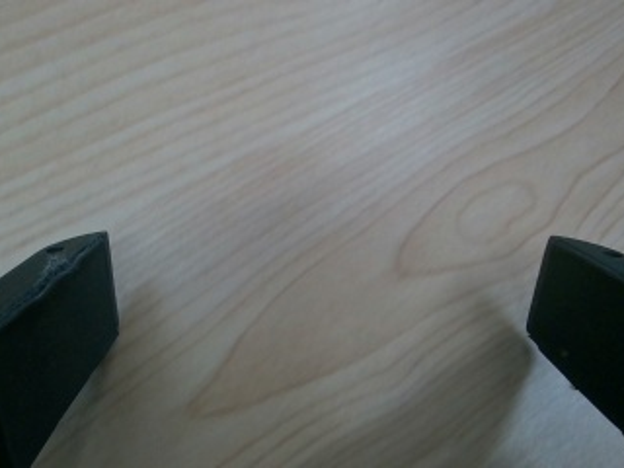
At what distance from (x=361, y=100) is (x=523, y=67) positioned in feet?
0.174

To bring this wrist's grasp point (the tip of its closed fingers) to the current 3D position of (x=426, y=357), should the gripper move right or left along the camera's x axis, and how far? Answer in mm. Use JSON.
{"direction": "right", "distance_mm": 24}

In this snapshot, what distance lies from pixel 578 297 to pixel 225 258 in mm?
73

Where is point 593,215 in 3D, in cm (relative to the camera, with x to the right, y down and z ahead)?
(7.3, -0.5, 11.5)

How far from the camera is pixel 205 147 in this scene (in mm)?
115

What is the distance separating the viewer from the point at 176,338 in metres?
0.095

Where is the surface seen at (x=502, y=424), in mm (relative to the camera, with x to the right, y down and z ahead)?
(41, 41, 93)

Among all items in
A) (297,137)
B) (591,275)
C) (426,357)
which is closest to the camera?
(591,275)

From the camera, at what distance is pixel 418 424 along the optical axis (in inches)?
3.62

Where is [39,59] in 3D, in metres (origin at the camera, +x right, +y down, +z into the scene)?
(-0.083, -0.053, 0.122)

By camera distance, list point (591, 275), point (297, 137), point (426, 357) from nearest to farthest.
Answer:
point (591, 275) → point (426, 357) → point (297, 137)

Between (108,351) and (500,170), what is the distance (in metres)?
0.110

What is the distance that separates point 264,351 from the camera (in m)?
0.095

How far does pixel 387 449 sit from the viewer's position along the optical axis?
0.090m

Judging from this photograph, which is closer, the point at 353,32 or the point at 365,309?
the point at 365,309

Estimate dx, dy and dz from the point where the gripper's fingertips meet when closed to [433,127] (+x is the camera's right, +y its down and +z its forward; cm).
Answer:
(3.3, -3.8, 0.9)

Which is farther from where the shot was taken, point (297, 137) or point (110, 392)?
point (297, 137)

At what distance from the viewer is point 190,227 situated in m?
0.105

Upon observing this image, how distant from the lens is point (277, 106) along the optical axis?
0.400 feet

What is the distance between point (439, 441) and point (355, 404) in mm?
19

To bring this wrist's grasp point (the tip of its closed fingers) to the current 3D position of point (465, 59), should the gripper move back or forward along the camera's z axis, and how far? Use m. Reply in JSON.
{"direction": "forward", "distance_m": 0.020}

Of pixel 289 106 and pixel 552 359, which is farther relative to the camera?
pixel 289 106

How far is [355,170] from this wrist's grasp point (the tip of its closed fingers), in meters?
0.027

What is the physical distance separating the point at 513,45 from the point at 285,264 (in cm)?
10.3

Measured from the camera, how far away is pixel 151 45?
0.418 ft

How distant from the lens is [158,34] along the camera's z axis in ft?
0.425
